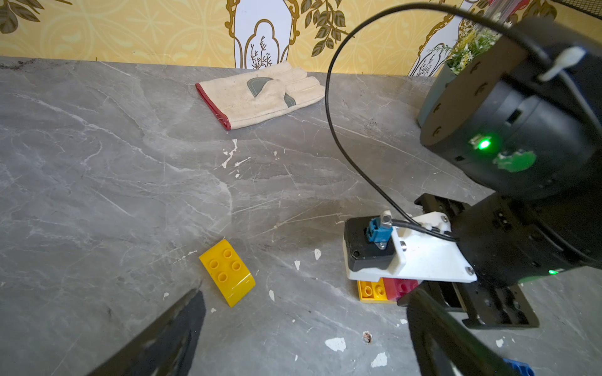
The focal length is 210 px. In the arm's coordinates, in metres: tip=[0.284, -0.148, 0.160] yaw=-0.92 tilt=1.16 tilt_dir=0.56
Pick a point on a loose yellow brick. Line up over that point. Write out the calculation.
Loose yellow brick: at (226, 272)
Spot straight below the gripper: (270, 335)
Offset right in the picture ~ -0.053 m
Offset up in the picture ~ 0.048 m
Picture right, in the arm's axes = (cos(yaw), sin(yaw)) = (cos(-0.92), sin(-0.92)) = (0.606, -0.796)
Picture up, in the arm's axes = (-sin(yaw), cos(yaw)) = (0.796, 0.606)
Move = offset right * picture right + offset up * picture up = -0.053 * (0.606, -0.796) + 0.048 * (0.796, 0.606) = (0.006, 0.071) m
New position = tip + move = (0.284, -0.148) + (0.006, 0.071) = (0.290, -0.077) m
Distance to move = sqrt(0.006**2 + 0.071**2) = 0.071 m
Lined up already (within 0.02 m)? 0.071 >= 0.02, so no
